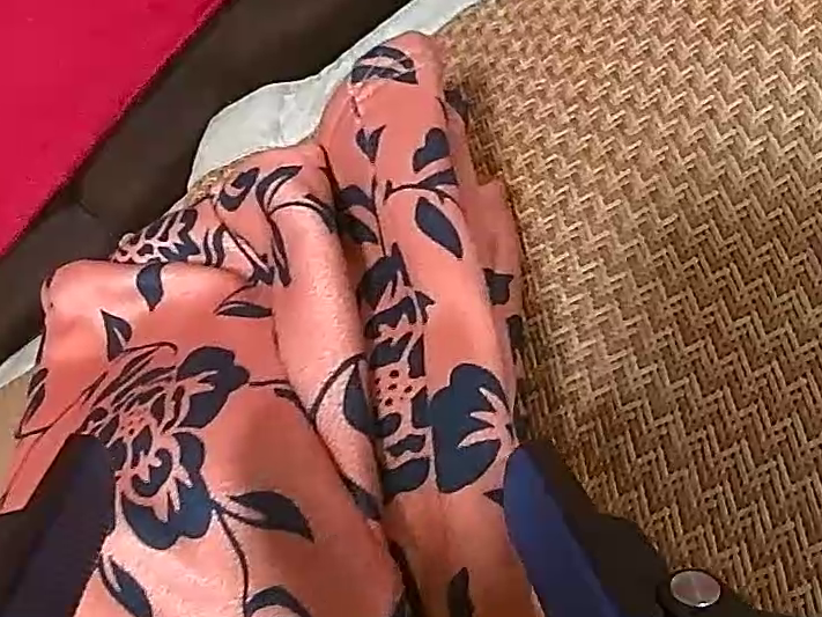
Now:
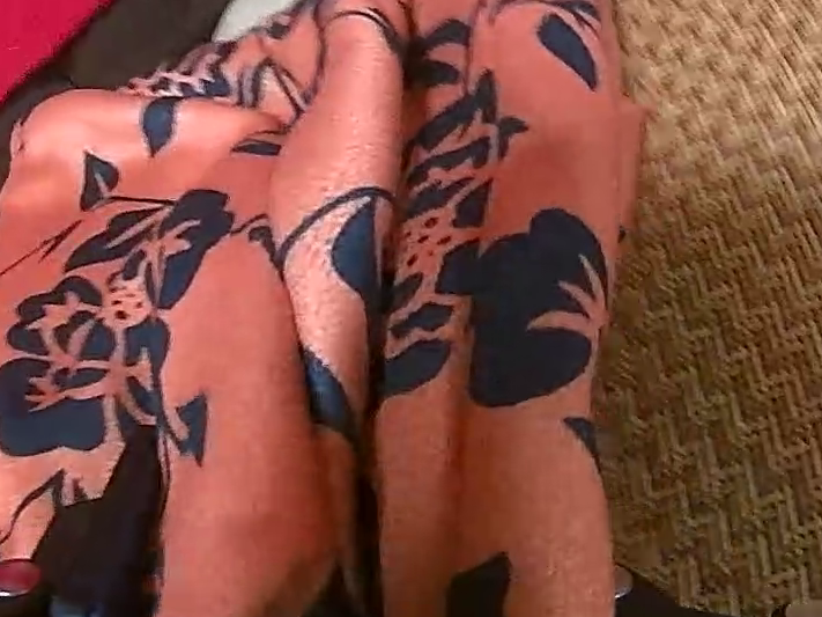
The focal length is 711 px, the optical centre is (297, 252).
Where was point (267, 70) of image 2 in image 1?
[225, 234]
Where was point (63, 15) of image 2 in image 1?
[67, 149]
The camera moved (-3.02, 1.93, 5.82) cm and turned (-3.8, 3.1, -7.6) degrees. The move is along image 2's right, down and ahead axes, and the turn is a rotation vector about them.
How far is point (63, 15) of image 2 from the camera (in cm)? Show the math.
Match in image 1: (67, 149)
Lens distortion: too large to triangulate
Depth by eye ≈ 40.3 cm
